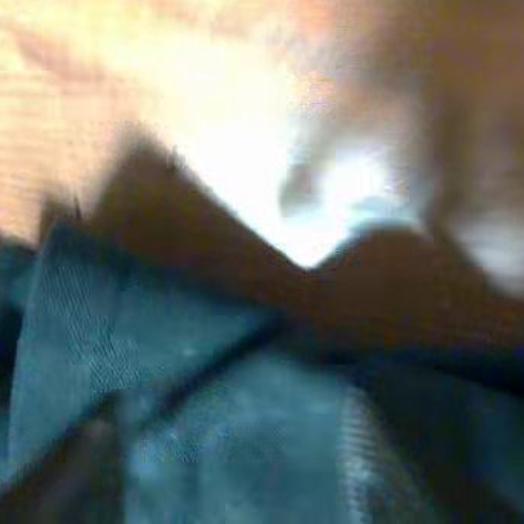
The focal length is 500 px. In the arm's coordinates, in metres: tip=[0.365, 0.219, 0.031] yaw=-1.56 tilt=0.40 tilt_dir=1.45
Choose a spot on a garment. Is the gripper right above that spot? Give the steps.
Garment: pixel (388, 452)
Spot straight below the gripper: (286, 338)
Error right in the image ≈ 0.029 m
Error up in the image ≈ 0.012 m, after correcting for the viewing angle (in raw pixels, the point is below the landing spot)
Image right, in the arm's axes = (cos(yaw), sin(yaw)) = (cos(-1.56), sin(-1.56)) = (0.011, -1.000)
Image up, in the arm's axes = (-sin(yaw), cos(yaw)) = (1.000, 0.011)
Move = error right × image right + error up × image up = 0.029 × (0.011, -1.000) + 0.012 × (1.000, 0.011) = (0.012, -0.029) m
Target = tip + move = (0.365, 0.219) + (0.012, -0.029) = (0.377, 0.190) m
Length of the move = √(0.012² + (-0.029)²) = 0.031 m
Lined up (within 0.02 m)? 0.031 ≥ 0.02, so no
